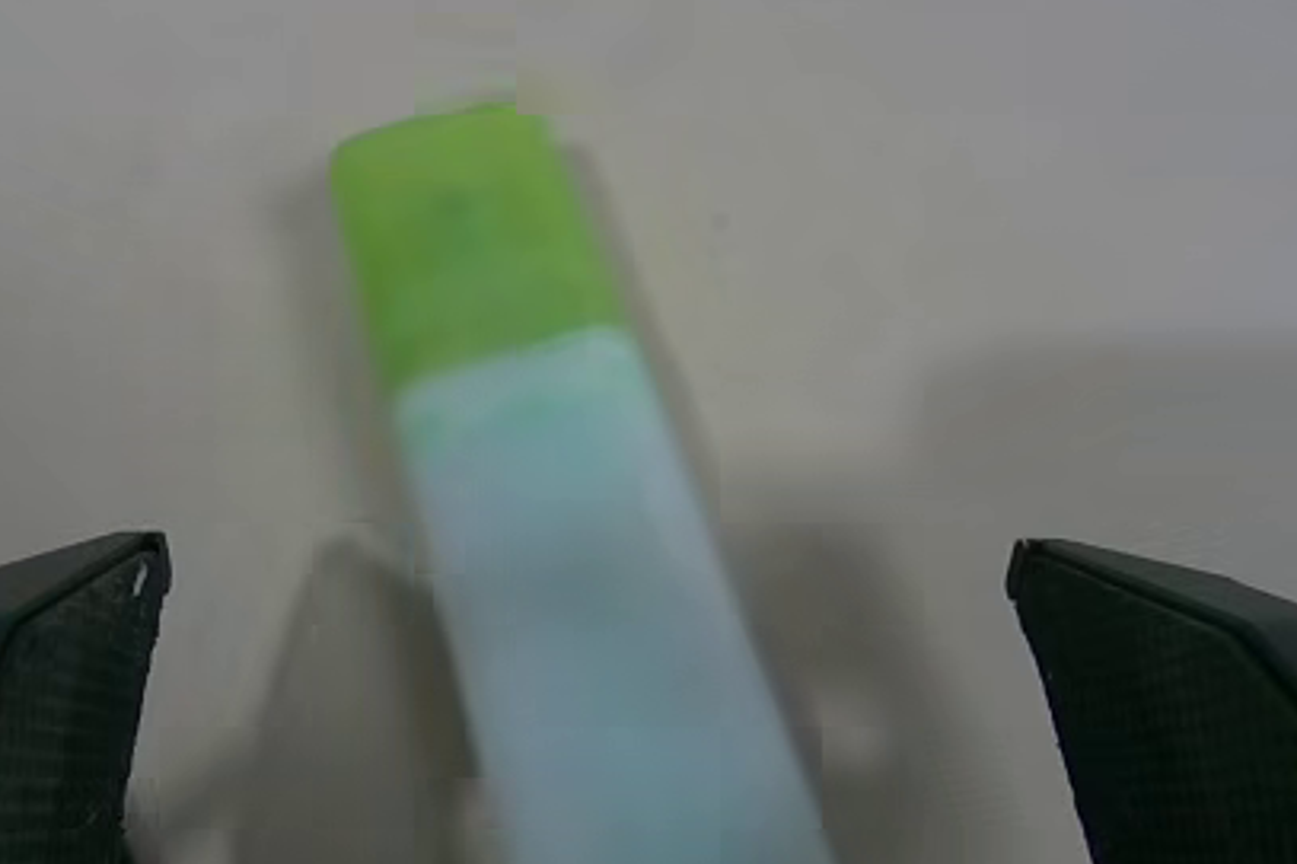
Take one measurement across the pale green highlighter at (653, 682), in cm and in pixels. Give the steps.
Actual span: about 2.4 cm
Edges: (472, 730), (753, 657)
Span in the image = sqrt((753 - 472)^2 + (730 - 657)^2) = 290 px
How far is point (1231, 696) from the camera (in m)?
0.074
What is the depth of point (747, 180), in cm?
13.7
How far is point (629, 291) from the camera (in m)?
0.133
